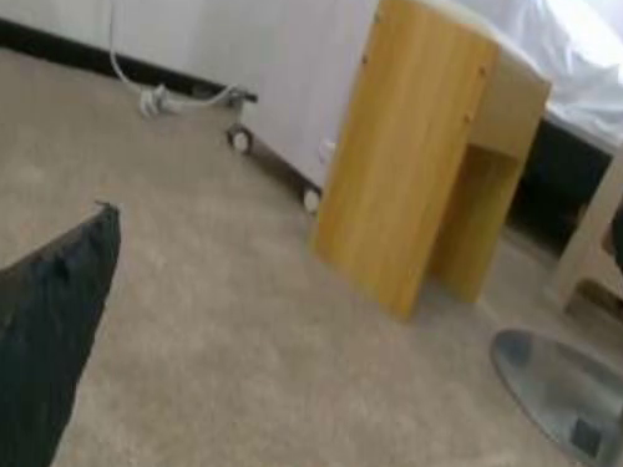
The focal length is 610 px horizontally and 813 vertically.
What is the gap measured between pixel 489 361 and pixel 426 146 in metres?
0.318

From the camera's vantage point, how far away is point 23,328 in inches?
3.18

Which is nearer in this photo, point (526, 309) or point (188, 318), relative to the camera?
point (188, 318)

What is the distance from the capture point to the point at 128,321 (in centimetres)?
71.8

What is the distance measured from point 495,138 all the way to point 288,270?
41.6 centimetres

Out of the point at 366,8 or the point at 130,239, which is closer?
the point at 130,239

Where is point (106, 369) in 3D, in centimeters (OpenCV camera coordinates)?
(-21.3, 10.6, 63.0)

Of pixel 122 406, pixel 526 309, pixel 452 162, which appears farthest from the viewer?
pixel 526 309

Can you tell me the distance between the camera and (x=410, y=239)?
1051mm

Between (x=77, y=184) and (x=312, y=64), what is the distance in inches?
23.58

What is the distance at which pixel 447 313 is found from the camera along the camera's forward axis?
3.975 feet

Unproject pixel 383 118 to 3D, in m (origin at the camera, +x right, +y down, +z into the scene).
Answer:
(0.128, -0.153, 1.085)

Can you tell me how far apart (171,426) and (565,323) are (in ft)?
3.886

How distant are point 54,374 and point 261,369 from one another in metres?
0.674

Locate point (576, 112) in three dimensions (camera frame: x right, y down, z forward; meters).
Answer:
(0.951, -0.325, 2.154)

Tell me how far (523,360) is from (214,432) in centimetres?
70.6

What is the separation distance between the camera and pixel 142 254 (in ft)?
2.843

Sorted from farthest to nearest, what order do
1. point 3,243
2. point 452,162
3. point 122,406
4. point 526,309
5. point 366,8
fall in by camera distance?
point 526,309 > point 366,8 > point 452,162 > point 3,243 > point 122,406

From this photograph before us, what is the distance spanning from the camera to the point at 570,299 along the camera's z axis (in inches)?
64.37

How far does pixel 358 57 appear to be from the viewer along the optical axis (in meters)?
1.286

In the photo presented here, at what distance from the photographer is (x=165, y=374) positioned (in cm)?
66.4

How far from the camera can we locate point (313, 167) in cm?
135.8

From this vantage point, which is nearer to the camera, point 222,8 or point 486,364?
point 486,364
